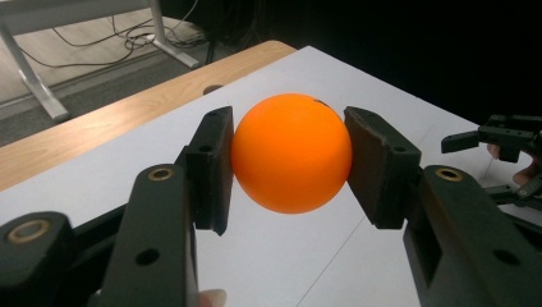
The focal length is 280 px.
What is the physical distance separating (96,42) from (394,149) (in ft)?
7.732

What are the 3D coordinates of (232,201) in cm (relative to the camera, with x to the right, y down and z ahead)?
(-4.4, 5.4, 31.2)

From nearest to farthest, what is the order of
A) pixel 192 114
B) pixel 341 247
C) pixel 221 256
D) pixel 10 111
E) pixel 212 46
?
pixel 221 256
pixel 341 247
pixel 192 114
pixel 10 111
pixel 212 46

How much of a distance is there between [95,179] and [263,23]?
143.0cm

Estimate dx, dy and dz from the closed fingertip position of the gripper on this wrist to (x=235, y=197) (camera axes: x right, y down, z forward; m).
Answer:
(-0.045, 0.055, 0.209)

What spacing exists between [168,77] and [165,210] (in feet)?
5.940

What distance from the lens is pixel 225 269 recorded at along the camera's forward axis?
0.851ft

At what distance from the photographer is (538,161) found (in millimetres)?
312

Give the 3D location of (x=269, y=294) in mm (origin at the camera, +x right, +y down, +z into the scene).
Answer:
(-2, 127, 248)

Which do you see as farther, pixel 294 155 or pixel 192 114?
pixel 192 114

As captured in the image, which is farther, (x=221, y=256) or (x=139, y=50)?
(x=139, y=50)

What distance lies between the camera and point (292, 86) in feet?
1.625

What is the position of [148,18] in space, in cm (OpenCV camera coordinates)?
(-100.2, -111.1, 226.3)

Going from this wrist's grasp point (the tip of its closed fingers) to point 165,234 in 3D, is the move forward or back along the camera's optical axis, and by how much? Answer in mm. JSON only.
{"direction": "back", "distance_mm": 51}

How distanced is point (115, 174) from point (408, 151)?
0.330m

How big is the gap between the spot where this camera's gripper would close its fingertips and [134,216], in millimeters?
61

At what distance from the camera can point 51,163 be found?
0.352 m

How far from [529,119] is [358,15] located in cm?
103.2

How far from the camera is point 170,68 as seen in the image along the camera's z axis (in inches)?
70.34

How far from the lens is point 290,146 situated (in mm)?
90

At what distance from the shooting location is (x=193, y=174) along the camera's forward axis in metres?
0.081

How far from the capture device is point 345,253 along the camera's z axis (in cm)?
28.4

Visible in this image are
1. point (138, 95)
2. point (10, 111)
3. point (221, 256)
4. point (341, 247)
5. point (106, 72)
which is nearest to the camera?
point (221, 256)

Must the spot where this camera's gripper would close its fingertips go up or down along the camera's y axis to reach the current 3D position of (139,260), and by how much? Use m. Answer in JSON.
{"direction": "down", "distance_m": 0.025}

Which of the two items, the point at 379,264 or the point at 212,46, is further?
the point at 212,46

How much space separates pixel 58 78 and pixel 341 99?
1765 mm

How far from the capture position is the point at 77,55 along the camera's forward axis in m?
1.771
